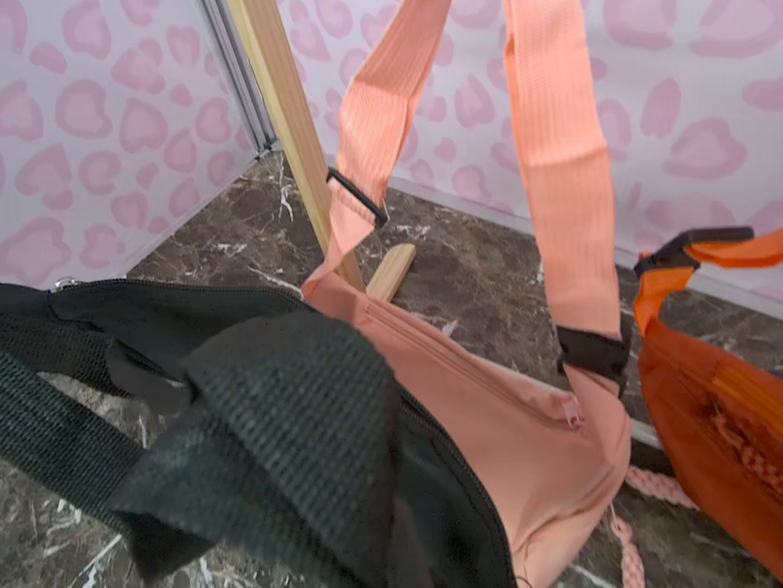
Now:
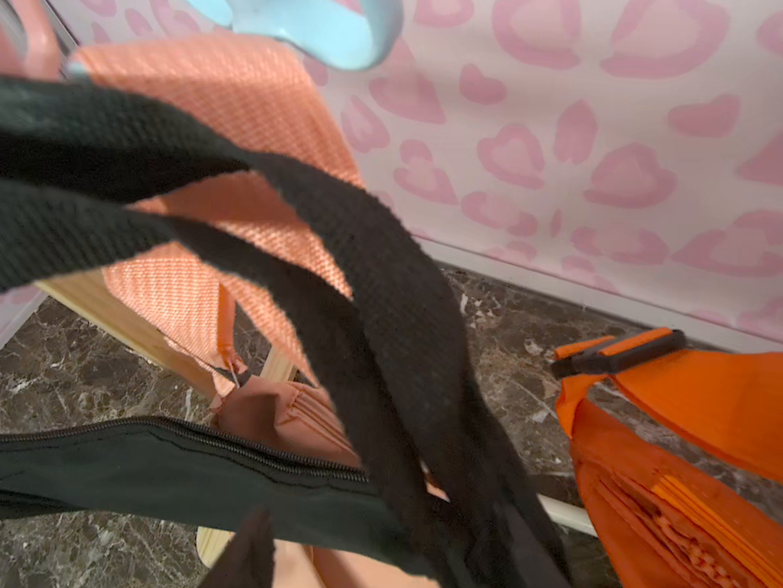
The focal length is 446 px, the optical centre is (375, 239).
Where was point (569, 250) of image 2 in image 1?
[643, 224]
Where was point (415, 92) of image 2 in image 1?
hidden
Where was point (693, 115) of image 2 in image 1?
[764, 90]
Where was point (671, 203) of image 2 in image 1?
[741, 174]
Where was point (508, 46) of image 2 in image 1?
[613, 31]
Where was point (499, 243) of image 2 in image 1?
hidden
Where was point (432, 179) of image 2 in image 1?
hidden
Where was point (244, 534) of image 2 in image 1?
on the gripper
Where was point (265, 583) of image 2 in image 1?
on the gripper
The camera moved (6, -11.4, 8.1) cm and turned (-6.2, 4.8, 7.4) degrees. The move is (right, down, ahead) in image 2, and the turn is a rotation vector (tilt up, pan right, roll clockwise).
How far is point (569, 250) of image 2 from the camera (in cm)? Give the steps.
Match in image 1: (643, 224)
Lens distortion: small
Without the rotation = (643, 224) rotated by (6.2, -4.8, -7.4) degrees = (591, 146)
Disparity in y = 146 - 250 = -104 px
Pixels from centre = 146 - 239 = -93 px
Depth = (focal length × move down - pixels from centre × move ahead) / disparity = (446 × (-11.4) - (-93) × 8.1) / (-104) = (-5084.4 - (-753.3)) / (-104) = -4331.1 / (-104) = 41.6 cm
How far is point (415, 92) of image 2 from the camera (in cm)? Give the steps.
Match in image 1: hidden, so can't triangulate
Depth by eye ≈ 37.3 cm
